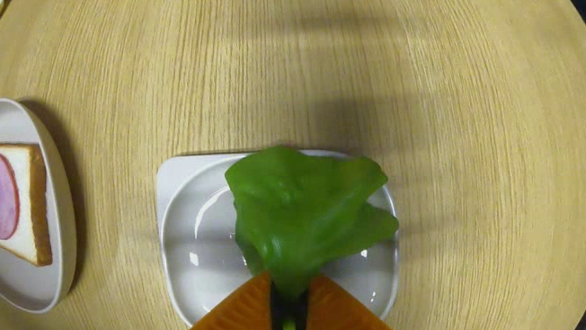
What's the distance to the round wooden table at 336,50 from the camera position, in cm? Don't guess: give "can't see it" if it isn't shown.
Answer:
18.6
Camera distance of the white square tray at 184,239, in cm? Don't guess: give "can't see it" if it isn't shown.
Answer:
17.3
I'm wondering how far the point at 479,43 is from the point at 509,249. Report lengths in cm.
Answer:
18.7
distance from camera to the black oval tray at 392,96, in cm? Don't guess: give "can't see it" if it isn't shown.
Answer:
can't see it
